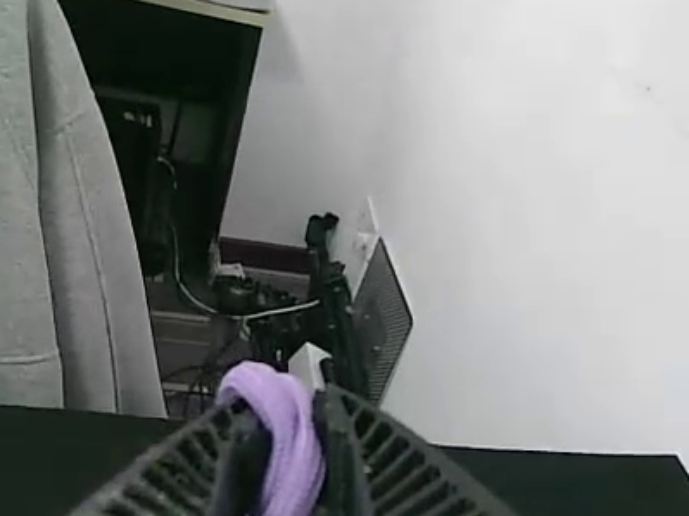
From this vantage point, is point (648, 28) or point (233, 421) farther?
point (648, 28)

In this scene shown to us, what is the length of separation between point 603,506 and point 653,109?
1.545 feet

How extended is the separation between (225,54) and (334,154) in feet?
1.56

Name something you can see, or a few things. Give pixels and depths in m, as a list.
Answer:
- strap (275,470): 0.123 m

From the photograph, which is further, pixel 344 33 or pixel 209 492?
pixel 344 33

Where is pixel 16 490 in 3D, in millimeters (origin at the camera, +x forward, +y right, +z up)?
(496, -209, -149)

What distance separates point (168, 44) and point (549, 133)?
1129 millimetres

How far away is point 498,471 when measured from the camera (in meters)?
0.60

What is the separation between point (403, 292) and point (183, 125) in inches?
31.79

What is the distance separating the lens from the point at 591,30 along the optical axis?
3.411 feet

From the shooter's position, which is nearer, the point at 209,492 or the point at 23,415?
the point at 209,492

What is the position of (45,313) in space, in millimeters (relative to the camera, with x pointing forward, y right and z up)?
(741, -284, -53)

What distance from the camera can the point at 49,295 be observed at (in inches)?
29.37

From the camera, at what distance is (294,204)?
7.898 ft

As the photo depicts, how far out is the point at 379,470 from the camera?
108mm

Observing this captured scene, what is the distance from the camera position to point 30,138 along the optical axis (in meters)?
0.69

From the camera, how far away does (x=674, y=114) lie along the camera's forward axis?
837 millimetres

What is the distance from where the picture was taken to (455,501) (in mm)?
99
